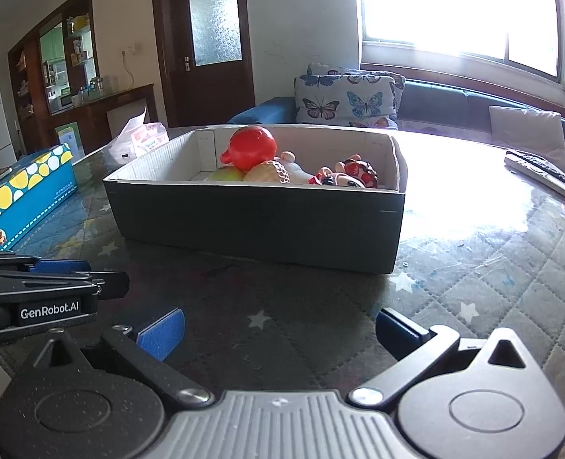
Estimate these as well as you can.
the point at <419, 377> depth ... 0.063 metres
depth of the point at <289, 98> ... 1.793 metres
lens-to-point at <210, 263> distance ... 0.252 metres
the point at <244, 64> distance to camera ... 1.965 metres
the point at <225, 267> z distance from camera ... 0.247 metres
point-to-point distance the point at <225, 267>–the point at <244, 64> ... 2.153 metres
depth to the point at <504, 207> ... 0.310 metres
